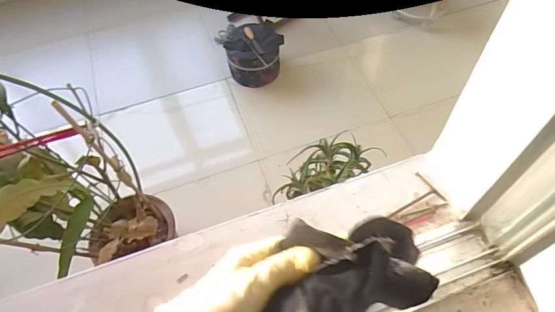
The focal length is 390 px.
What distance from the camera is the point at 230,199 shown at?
1.44 metres

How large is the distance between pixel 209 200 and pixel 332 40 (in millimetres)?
1034

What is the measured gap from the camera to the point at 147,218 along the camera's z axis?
107.5cm

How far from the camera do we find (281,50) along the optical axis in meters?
1.91

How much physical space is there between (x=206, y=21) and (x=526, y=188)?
186.8 cm

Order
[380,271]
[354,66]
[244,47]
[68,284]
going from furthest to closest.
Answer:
[354,66], [244,47], [68,284], [380,271]

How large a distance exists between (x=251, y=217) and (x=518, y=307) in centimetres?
33.7

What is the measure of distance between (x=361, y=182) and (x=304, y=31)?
153.6cm

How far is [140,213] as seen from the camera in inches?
42.52

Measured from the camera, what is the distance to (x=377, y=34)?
6.299ft

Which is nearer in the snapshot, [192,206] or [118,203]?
[118,203]

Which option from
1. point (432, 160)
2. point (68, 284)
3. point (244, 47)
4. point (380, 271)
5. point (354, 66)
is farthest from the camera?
point (354, 66)

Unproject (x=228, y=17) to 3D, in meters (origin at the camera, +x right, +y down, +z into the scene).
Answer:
(-0.247, -0.693, 1.943)

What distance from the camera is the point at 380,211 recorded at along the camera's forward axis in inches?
21.05

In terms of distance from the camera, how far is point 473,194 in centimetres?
49.0

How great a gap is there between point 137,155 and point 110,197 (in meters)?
1.63

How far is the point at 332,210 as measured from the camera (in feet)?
1.76

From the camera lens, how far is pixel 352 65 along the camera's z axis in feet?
6.20

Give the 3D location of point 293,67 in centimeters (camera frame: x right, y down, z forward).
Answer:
(7.8, -43.3, 189.5)

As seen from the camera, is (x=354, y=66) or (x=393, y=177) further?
(x=354, y=66)

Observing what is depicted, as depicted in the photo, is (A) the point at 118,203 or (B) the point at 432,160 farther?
(A) the point at 118,203

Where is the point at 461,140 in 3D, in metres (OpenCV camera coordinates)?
(0.231, -0.019, 0.485)

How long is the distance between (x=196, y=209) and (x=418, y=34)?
1.29 m
